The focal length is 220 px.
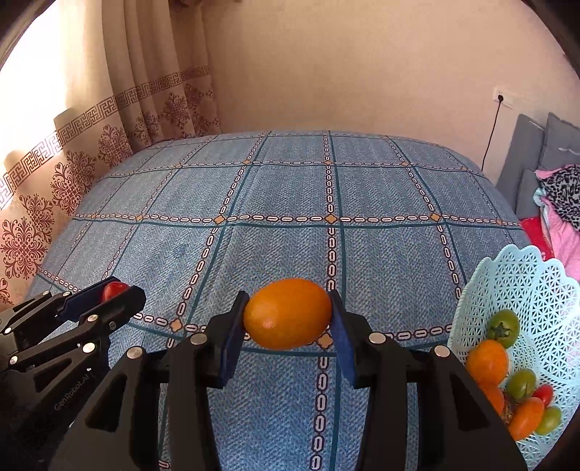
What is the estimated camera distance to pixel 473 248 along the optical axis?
185 millimetres

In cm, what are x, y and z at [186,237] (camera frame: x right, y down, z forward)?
(-11.4, -0.2, 23.2)

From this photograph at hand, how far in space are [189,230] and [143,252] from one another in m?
0.062

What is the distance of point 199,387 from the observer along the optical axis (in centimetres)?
5.4

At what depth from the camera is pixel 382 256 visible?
19.8 centimetres

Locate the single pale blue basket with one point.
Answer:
(544, 290)

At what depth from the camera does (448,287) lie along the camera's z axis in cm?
16.4

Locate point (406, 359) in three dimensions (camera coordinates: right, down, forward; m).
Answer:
(0.041, 0.042, 0.062)

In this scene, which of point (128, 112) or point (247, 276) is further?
point (128, 112)

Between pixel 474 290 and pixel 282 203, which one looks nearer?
pixel 474 290

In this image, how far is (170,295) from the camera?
18.4cm

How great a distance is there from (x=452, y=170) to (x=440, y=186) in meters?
0.085

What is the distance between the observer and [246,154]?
352mm

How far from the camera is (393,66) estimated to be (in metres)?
0.680

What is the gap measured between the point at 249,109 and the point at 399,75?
738 mm

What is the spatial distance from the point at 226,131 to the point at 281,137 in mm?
798

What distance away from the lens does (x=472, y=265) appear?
172 mm

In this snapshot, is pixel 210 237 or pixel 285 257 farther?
pixel 210 237
